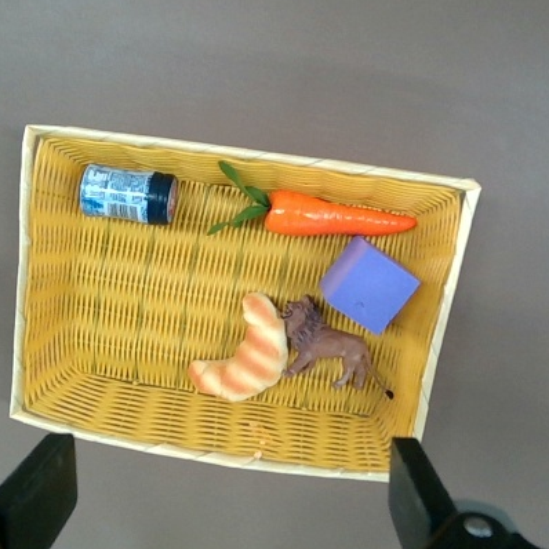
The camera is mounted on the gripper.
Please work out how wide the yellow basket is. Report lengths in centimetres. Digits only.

38.1

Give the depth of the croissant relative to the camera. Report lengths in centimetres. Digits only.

51.6

